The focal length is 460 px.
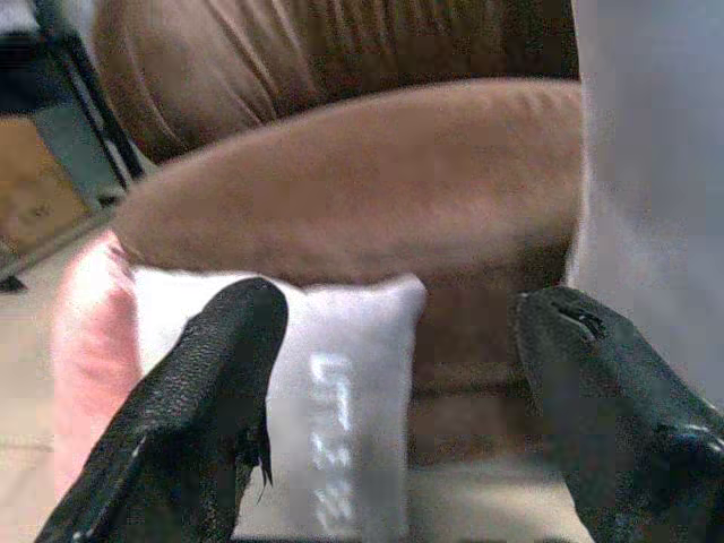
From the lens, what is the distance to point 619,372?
0.220ft

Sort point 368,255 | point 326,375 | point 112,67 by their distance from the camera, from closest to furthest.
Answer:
point 326,375 → point 368,255 → point 112,67

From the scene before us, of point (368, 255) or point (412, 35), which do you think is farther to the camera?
point (412, 35)

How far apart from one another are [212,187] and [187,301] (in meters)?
0.166

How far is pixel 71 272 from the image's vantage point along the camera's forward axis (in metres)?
0.582

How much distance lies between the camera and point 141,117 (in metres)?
0.680

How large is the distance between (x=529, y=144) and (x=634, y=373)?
14.47 inches

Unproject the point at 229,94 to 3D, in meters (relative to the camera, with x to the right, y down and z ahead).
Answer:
(-0.220, -0.283, 0.735)

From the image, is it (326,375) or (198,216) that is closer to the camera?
(326,375)

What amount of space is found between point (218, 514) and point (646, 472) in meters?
0.061

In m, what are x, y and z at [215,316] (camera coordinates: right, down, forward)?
(-0.026, 0.008, 0.079)

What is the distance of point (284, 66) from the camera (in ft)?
2.564

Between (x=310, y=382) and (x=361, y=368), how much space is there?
1.37 inches

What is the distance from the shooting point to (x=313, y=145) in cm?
47.8

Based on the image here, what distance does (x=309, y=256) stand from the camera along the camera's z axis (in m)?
0.391

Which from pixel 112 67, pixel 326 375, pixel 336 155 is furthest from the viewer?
pixel 112 67

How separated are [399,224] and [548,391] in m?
0.292

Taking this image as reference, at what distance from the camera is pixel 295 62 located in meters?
0.785

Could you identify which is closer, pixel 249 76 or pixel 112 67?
pixel 112 67

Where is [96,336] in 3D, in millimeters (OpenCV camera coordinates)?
(-282, 68, 480)

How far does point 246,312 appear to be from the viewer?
8.0 cm

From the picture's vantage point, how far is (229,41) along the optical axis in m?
0.732

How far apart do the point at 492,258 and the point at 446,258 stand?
3.6 centimetres
